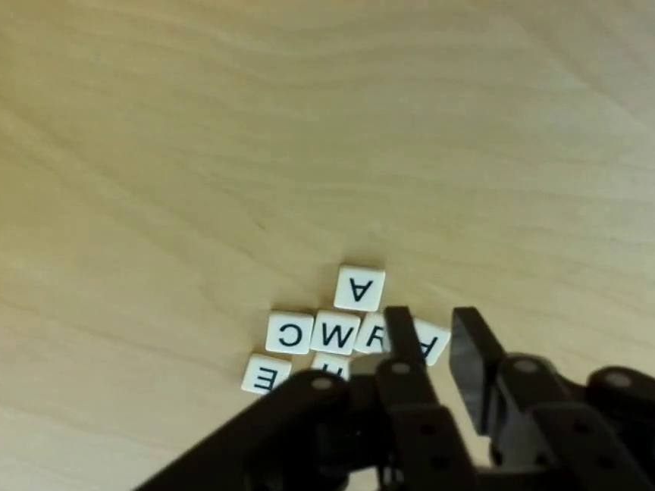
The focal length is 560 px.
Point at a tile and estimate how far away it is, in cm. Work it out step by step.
Position in the image: (359, 281)
Edges: (337, 286), (382, 292)
Size in pixels = sqrt((382 - 337)^2 + (292 - 286)^2) = 45 px
Actual size ≈ 1.9 cm
Depth = focal length * actual size / size in pixels = 560 * 1.9 / 45 = 23.6 cm
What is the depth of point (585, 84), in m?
0.201
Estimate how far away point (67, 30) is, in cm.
18.2
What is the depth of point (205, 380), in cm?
24.7
